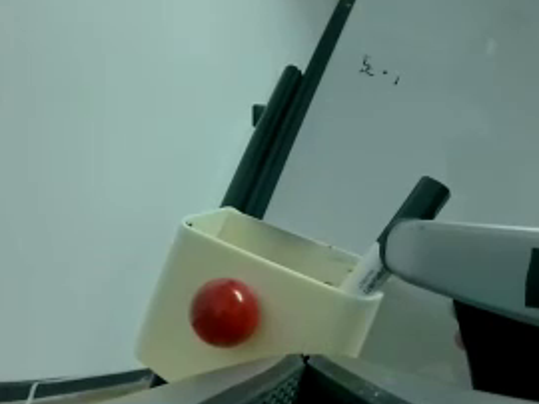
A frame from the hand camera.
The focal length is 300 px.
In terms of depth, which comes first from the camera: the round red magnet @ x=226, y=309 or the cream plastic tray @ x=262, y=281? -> The round red magnet, by the look of it.
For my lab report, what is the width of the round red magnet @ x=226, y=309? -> My estimate is 1.1 in.
